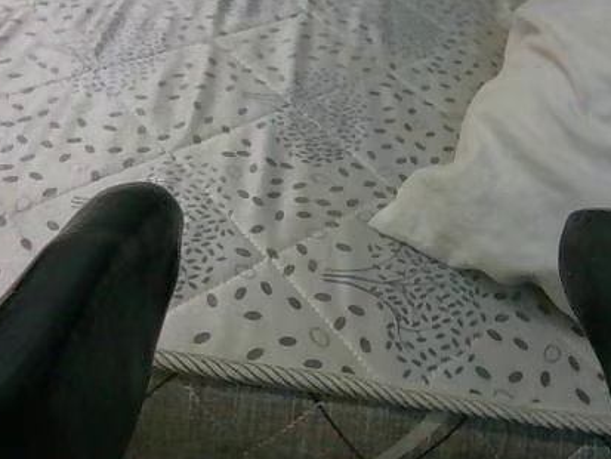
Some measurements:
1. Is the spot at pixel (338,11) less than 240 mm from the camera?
No.
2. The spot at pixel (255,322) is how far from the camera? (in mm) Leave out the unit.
302
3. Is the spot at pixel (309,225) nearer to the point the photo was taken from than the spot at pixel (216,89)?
Yes.
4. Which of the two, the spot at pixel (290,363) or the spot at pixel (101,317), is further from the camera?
spot at pixel (290,363)
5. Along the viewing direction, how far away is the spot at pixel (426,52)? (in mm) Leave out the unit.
488
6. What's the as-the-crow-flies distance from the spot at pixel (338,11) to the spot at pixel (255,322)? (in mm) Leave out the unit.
318
